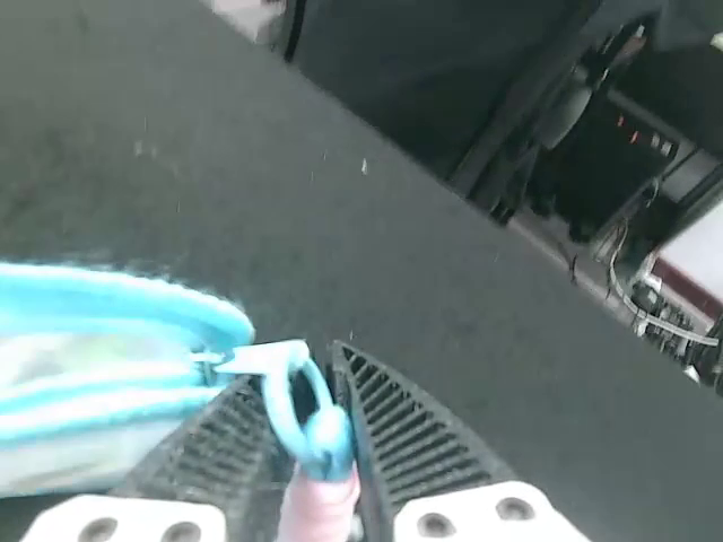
Do you think the point at <299, 335> or the point at <375, 373> is closer to the camera? Answer: point at <375, 373>
Looking at this photo, what's the depth of the point at <249, 184>? [mm] Just the number. Answer: 399
Seen from the camera, which is farther off, the point at <110, 98> or the point at <689, 279>? Answer: point at <689, 279>
Please determine whether the point at <464, 223> is closer to the camera than the point at <261, 341>. Answer: No
